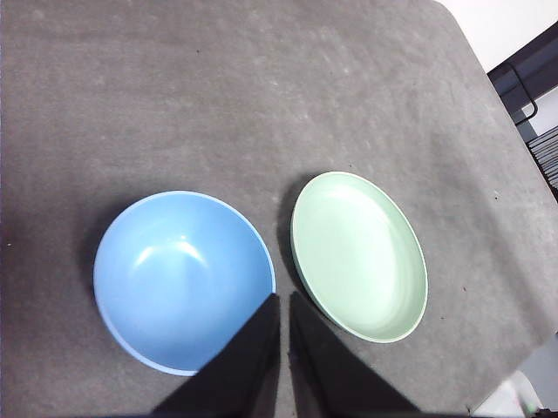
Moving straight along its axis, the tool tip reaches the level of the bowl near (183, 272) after 19.3 cm.
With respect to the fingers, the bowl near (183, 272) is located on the left.
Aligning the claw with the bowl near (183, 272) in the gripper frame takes 8.8 cm left and 9.7 cm down.
